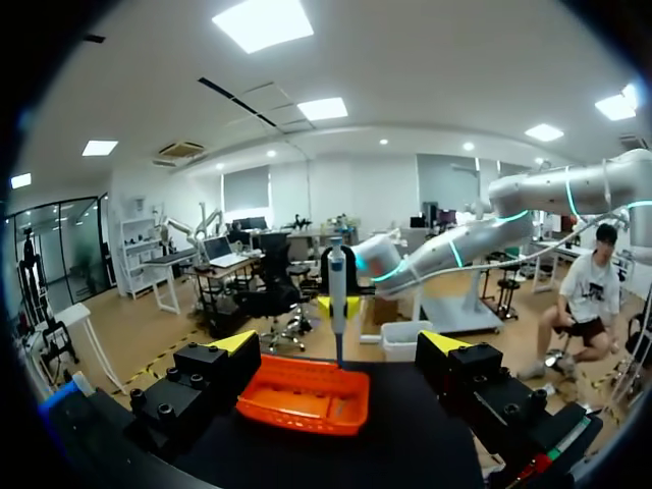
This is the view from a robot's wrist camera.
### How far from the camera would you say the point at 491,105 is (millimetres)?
1759 mm

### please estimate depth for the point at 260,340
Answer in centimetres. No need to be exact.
186 cm

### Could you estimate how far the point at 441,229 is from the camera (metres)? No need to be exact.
4.21 m

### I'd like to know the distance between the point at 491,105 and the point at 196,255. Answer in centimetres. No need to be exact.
460 cm

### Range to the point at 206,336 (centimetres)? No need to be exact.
188 cm

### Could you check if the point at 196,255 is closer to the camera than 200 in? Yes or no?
yes

